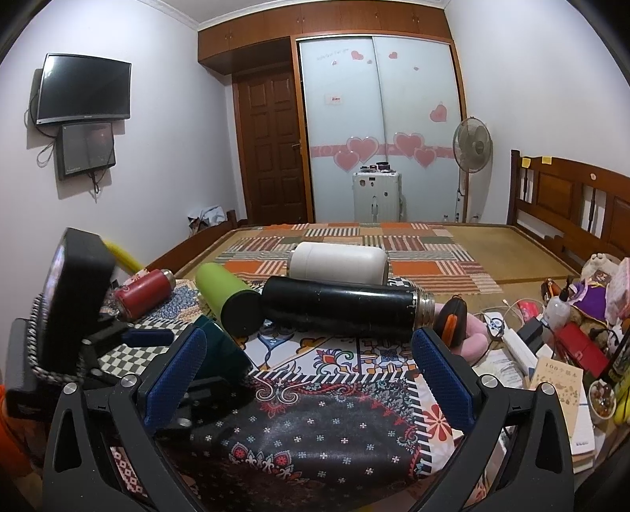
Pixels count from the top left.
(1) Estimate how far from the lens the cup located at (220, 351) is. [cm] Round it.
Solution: 17 centimeters or so.
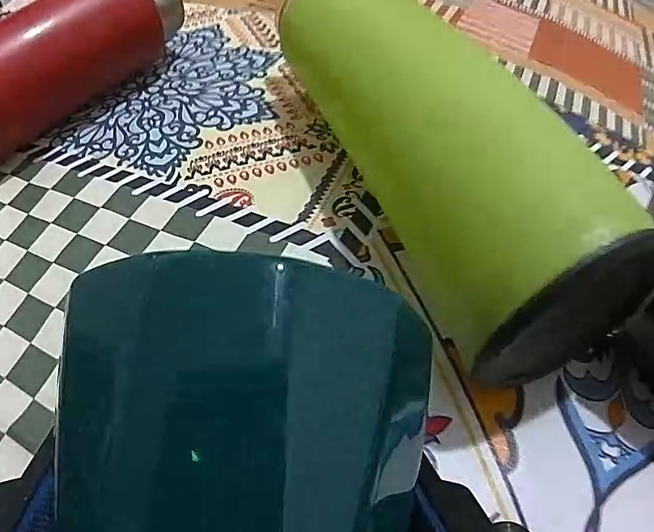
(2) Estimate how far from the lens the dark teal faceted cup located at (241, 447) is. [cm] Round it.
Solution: 7 centimeters or so.
